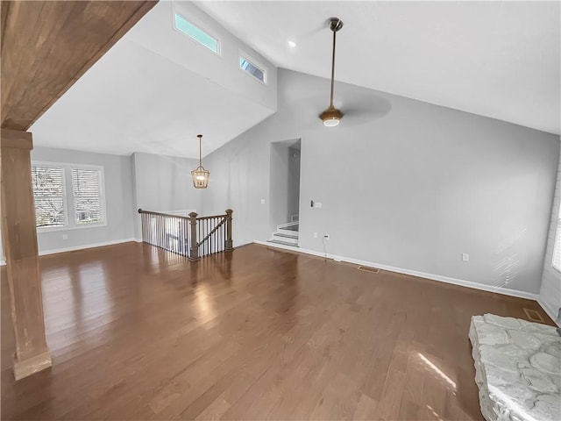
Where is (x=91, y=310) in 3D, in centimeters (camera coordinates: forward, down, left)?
(285, 126, 237)

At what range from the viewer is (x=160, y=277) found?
3889 millimetres

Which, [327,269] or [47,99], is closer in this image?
[47,99]

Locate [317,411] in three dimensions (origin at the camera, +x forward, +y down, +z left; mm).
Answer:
(1631, 1449, -268)

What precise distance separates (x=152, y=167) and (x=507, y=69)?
289 inches

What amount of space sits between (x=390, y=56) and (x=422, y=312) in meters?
3.16

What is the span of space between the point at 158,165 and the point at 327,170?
197 inches

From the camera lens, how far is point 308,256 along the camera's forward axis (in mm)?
5285

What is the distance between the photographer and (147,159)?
6473 millimetres

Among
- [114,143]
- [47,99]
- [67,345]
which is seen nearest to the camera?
[47,99]

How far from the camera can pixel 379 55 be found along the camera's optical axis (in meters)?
2.60

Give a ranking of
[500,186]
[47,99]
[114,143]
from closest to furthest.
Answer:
[47,99] → [500,186] → [114,143]

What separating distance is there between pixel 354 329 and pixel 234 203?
519 cm

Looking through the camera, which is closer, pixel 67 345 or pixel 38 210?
pixel 67 345

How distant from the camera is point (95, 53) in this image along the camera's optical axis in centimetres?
87

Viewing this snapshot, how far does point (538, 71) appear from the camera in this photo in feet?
5.90

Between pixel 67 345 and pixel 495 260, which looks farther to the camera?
pixel 495 260

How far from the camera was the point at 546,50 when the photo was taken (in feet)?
5.09

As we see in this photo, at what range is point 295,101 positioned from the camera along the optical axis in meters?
5.45

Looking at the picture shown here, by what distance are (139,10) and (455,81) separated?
3.13 meters

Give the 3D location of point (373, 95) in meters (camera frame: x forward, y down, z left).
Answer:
(4.42, -2.25, -1.82)

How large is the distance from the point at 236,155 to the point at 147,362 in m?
5.61

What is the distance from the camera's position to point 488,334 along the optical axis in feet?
7.43
